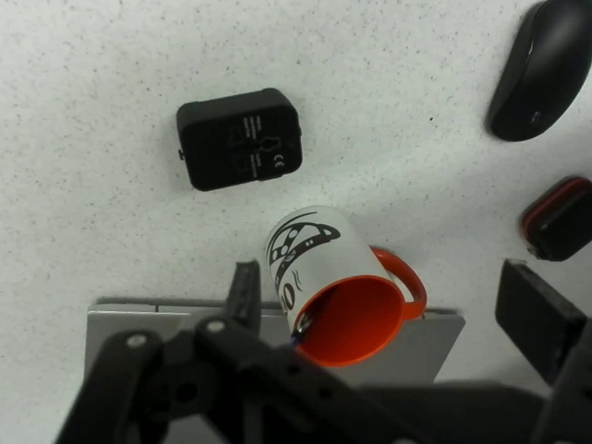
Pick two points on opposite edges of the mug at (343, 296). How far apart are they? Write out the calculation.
Physical size: about 12.3 cm
Edge pixels: (280, 222), (385, 344)
Size in pixels = sqrt((385 - 280)^2 + (344 - 222)^2) = 161 px
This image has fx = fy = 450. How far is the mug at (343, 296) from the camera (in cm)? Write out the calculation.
Depth = focal length * physical size / size in pixels = 450 * 12.3 / 161 = 34.4 cm
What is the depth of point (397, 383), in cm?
48.5
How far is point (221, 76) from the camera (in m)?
0.301
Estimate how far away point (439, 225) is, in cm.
41.4
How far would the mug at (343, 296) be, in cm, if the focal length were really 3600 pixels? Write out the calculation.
Depth = focal length * physical size / size in pixels = 3600 * 12.3 / 161 = 275.0 cm
